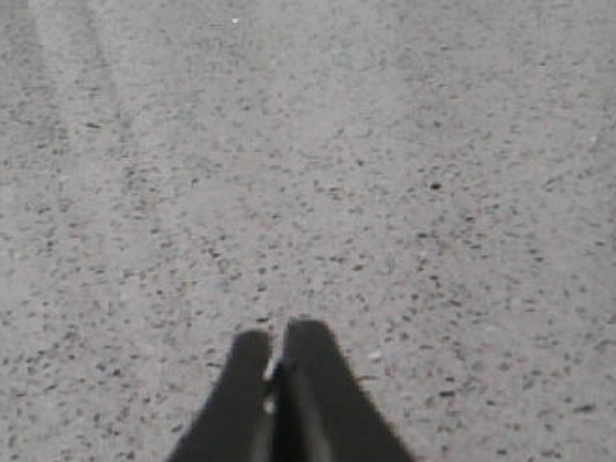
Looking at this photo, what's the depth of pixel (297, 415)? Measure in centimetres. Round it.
9 centimetres.

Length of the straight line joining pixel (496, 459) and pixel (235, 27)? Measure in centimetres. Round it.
24 centimetres.

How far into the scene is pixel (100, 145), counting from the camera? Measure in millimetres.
312 millimetres.

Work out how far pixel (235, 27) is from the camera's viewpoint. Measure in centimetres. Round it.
39 centimetres.

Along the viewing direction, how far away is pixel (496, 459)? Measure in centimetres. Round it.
19 centimetres.

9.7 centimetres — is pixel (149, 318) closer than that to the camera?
No.

